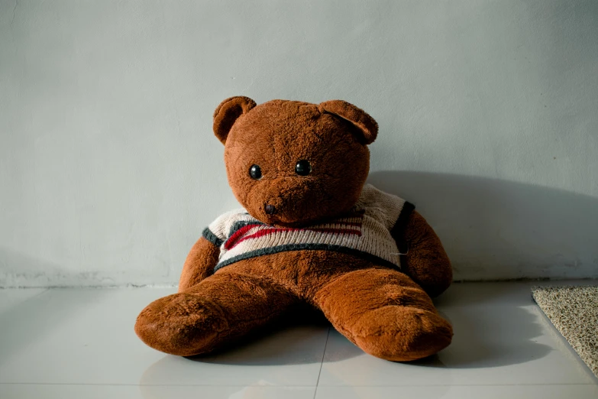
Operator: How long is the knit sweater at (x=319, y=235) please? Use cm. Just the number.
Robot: 27.6
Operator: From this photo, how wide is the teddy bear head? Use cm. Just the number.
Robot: 20.5
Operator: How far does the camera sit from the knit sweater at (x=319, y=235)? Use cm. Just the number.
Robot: 122.0
